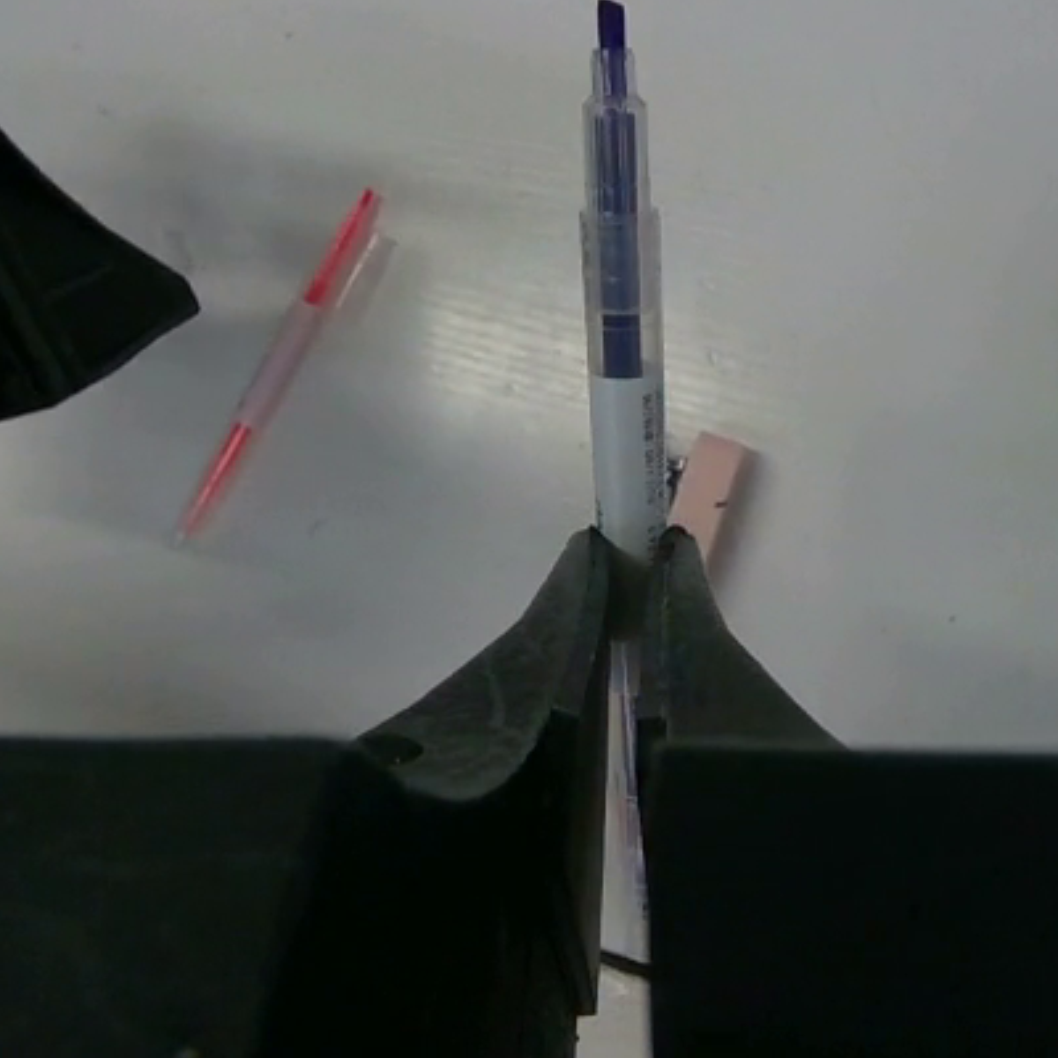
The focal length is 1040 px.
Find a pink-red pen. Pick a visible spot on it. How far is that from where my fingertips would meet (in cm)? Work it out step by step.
Where the fingertips would meet: pixel (635, 559), depth ≈ 14.9 cm
Pink-red pen: pixel (292, 342), depth ≈ 36.7 cm
Ahead = object depth − fingertip depth = 36.7 − 14.9 = 21.8 cm
Right of the fingertips ≈ -13.0 cm
Down from the fingertips ≈ -4.9 cm
Straight-line distance = √(ahead² + right² + down²) = √(21.8² + (-13.0)² + (-4.9)²) = 25.9 cm
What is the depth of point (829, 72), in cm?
34.5
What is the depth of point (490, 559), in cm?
35.0
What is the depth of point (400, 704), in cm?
35.1
